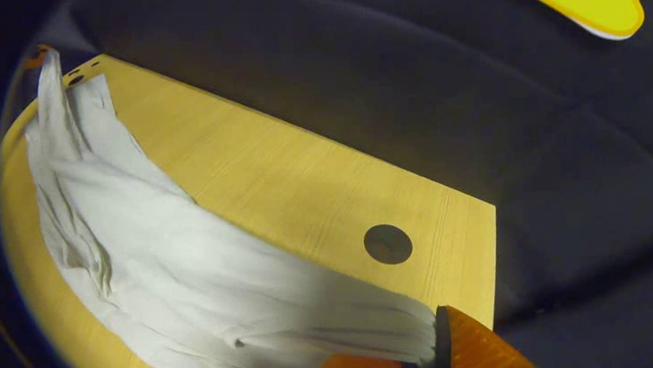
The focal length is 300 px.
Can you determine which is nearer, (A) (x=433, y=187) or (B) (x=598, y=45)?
(B) (x=598, y=45)

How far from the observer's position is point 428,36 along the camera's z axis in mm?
202

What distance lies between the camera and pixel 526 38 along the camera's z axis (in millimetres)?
153

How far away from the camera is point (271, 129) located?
427 mm

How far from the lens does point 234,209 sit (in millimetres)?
317

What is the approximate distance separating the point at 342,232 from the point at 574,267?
339 mm

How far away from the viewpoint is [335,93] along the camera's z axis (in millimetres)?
326

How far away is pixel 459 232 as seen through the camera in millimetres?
340

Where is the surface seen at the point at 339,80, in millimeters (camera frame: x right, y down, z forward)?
(8, -129, 301)

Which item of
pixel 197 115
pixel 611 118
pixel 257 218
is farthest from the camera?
pixel 197 115

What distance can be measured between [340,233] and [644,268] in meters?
0.401

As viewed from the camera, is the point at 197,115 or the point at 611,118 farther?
the point at 197,115

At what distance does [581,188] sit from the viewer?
235 mm

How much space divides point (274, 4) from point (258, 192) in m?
0.236

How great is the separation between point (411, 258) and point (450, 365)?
0.816ft

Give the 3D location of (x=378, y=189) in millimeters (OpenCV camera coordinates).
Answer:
(68, 9, 376)

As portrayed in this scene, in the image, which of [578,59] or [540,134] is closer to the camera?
[578,59]

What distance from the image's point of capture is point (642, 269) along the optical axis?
6.94 inches

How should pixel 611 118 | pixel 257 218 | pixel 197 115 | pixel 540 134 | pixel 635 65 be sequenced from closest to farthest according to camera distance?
pixel 635 65
pixel 611 118
pixel 540 134
pixel 257 218
pixel 197 115

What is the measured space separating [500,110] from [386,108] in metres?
0.127

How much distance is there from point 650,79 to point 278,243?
401 mm

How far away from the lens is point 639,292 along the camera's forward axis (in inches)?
6.71

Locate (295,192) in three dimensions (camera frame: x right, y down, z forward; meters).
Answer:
(-0.038, 0.012, 0.351)
